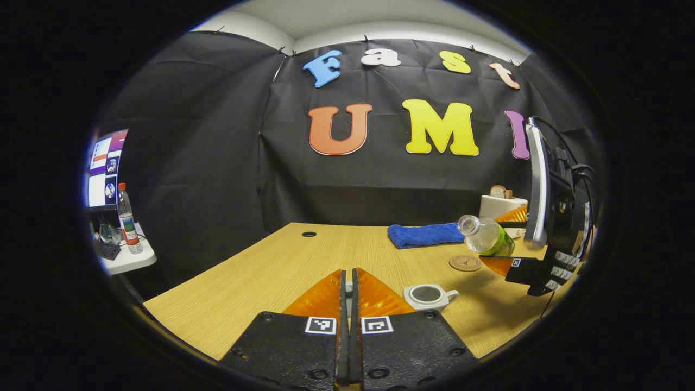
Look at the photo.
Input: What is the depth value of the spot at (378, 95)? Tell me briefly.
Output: Estimated at 67.9 cm.
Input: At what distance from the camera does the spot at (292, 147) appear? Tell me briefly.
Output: Around 77.0 cm.
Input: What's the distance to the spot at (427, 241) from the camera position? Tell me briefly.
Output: About 46.9 cm from the camera.
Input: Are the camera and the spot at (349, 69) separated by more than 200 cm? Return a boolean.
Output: false
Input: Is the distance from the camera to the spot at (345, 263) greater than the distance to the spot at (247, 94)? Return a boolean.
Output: false
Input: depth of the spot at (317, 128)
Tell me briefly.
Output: 75.5 cm from the camera.
